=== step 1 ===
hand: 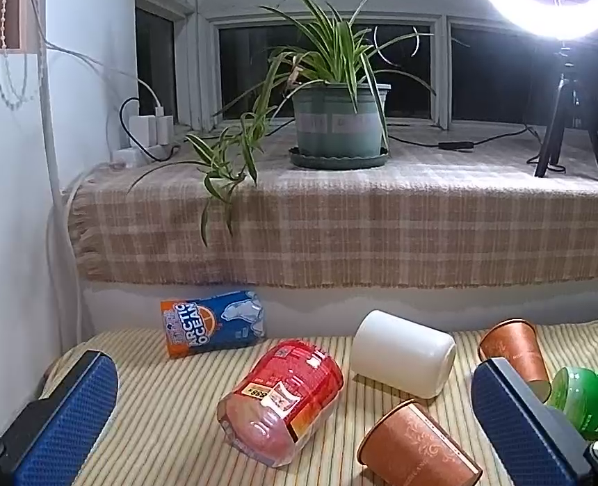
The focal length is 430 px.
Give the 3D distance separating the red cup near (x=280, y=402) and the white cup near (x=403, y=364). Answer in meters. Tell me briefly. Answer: About 0.139 m.
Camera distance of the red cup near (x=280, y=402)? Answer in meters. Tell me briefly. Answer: Close to 0.314 m.
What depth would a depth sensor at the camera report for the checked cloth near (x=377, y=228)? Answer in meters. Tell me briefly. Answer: The camera is 0.496 m from the checked cloth near (x=377, y=228).
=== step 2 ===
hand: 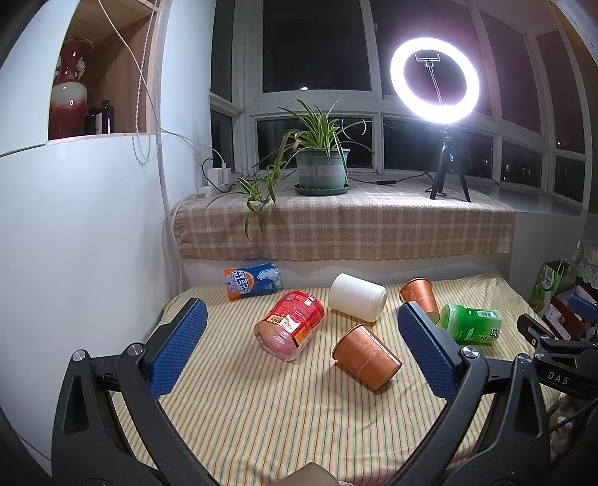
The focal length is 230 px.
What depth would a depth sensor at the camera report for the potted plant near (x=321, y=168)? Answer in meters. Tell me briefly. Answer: Approximately 0.534 m.
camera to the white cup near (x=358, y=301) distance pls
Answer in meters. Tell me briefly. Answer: 0.381 m, roughly.
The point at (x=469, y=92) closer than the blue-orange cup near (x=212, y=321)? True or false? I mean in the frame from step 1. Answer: False.
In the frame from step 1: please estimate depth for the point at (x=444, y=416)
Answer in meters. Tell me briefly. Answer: Roughly 0.377 m from the viewpoint.
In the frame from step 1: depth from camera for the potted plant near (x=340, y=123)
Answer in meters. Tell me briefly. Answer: Somewhere near 0.549 m.
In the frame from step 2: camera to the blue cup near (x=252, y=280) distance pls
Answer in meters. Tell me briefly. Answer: 0.468 m or so.
